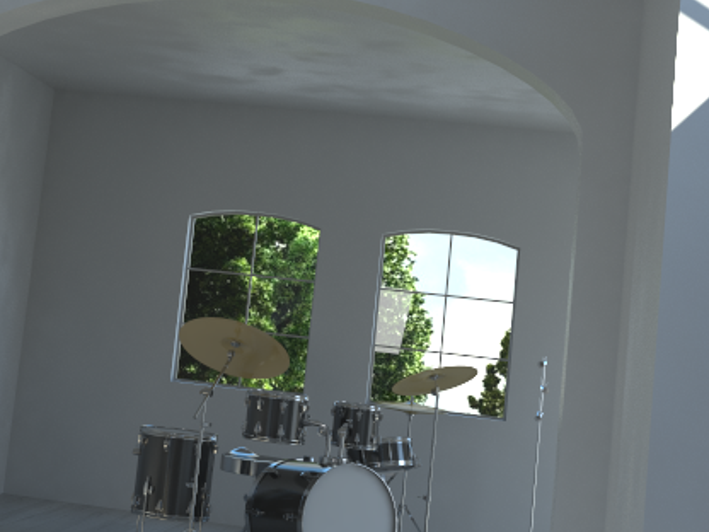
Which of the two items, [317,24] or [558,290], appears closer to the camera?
[317,24]

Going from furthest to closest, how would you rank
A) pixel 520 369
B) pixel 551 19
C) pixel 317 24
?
pixel 520 369 → pixel 317 24 → pixel 551 19

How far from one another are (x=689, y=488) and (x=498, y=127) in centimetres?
674

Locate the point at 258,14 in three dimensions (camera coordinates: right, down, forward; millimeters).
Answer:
(-491, -1290, 7689)

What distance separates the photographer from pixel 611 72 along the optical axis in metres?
5.47

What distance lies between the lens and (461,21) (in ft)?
18.1

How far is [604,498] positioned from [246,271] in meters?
5.77

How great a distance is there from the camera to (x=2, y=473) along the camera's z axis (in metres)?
10.8

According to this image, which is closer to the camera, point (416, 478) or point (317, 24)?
point (317, 24)

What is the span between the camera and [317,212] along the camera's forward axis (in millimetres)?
10748

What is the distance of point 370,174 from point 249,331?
2919 mm

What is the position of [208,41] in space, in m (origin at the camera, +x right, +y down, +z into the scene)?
(-0.83, -1.28, 8.55)

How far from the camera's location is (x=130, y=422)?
10.8 m

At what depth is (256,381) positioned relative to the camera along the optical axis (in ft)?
35.5

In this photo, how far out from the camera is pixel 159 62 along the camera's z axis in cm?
938

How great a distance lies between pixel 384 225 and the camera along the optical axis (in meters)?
10.7

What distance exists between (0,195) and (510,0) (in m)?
5.42

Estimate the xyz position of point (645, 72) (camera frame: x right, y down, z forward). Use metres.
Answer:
(0.98, -0.65, 5.17)

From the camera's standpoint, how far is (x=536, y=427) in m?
10.5

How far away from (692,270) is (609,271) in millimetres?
1278

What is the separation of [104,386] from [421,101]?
10.1 ft

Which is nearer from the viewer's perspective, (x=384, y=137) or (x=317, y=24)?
(x=317, y=24)

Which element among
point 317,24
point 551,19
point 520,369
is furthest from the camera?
point 520,369
